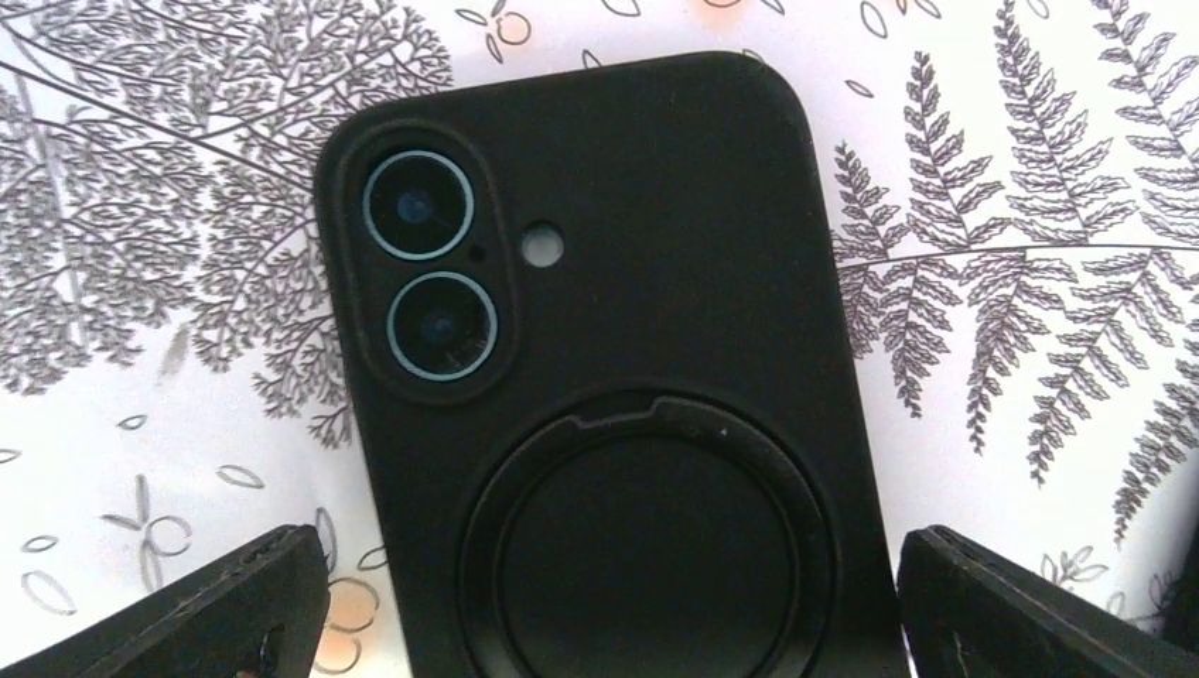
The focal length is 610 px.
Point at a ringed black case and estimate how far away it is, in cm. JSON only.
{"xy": [622, 483], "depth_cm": 9.1}
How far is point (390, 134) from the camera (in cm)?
8.8
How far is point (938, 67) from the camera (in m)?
0.104
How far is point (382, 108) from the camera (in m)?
0.088
